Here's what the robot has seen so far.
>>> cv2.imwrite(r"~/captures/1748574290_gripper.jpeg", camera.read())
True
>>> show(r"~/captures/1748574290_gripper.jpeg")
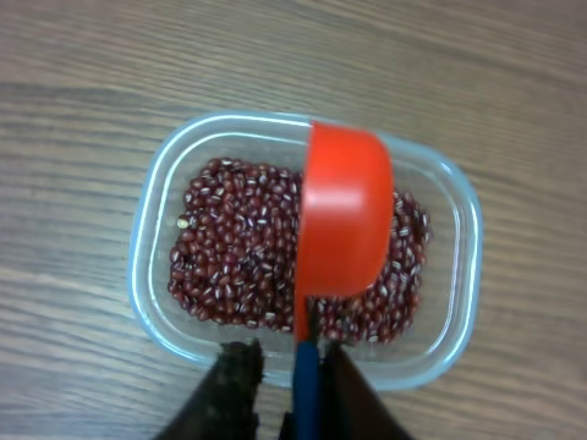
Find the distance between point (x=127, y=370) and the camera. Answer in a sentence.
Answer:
The distance from the camera to point (x=127, y=370) comes out to 231 mm.
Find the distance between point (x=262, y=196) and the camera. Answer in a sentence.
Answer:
In this image, the depth of point (x=262, y=196) is roughly 214 mm.
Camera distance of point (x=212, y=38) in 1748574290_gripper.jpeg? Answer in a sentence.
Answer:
The picture puts point (x=212, y=38) in 1748574290_gripper.jpeg at a depth of 260 mm.
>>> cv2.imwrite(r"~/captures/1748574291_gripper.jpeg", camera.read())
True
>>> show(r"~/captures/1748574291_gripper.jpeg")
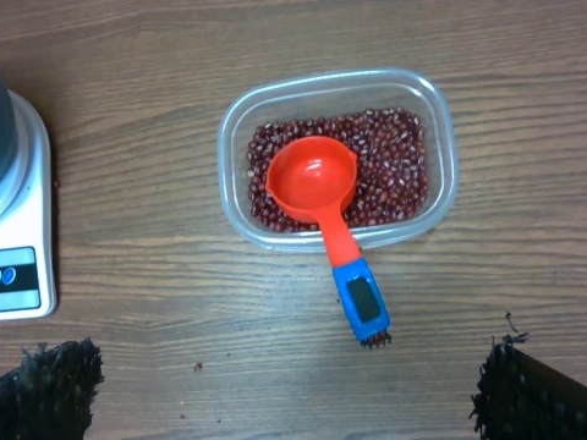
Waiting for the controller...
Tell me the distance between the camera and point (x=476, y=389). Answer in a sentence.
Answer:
The range from the camera to point (x=476, y=389) is 305 mm.
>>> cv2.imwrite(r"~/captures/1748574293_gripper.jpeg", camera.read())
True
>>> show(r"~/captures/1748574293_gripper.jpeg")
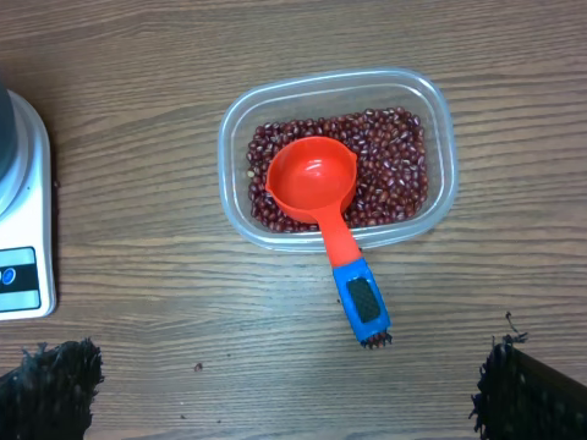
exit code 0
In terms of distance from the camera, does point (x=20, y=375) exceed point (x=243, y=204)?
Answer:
no
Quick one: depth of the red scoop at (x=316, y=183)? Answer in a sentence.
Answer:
In camera coordinates, the red scoop at (x=316, y=183) has a depth of 300 mm.
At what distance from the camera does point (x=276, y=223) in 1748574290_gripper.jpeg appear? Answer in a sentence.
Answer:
The camera sees point (x=276, y=223) in 1748574290_gripper.jpeg at a depth of 216 mm.
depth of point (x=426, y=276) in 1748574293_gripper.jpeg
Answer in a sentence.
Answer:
The range from the camera to point (x=426, y=276) in 1748574293_gripper.jpeg is 318 mm.
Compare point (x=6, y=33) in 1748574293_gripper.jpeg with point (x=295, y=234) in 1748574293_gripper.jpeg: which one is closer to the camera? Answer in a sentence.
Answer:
Between point (x=6, y=33) in 1748574293_gripper.jpeg and point (x=295, y=234) in 1748574293_gripper.jpeg, the one closer to the camera is point (x=295, y=234) in 1748574293_gripper.jpeg.
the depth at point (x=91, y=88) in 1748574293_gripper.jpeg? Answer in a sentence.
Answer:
The distance from the camera to point (x=91, y=88) in 1748574293_gripper.jpeg is 381 mm.
